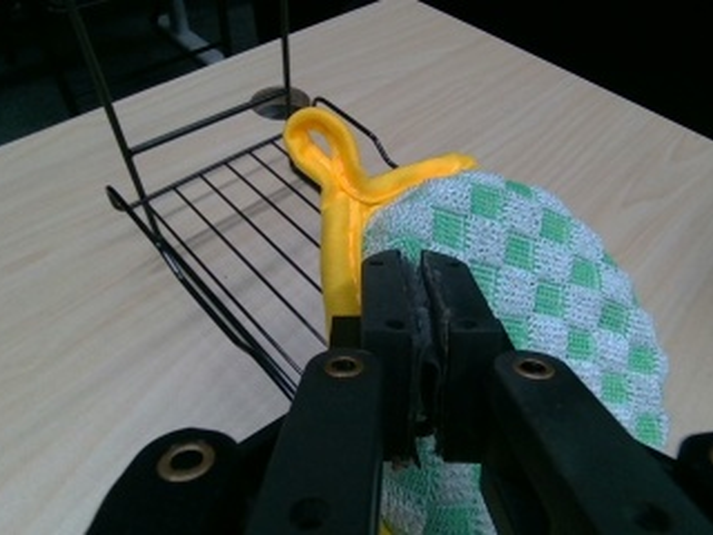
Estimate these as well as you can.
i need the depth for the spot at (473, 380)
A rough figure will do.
Somewhere near 8 centimetres.
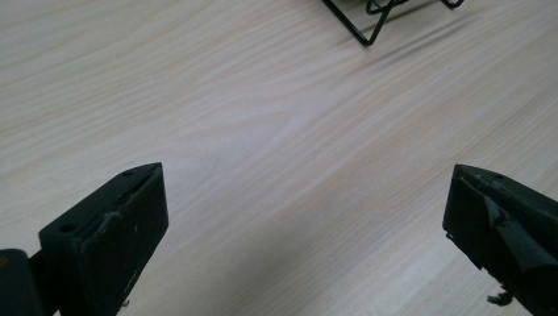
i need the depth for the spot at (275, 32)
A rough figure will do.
Somewhere near 23 centimetres.
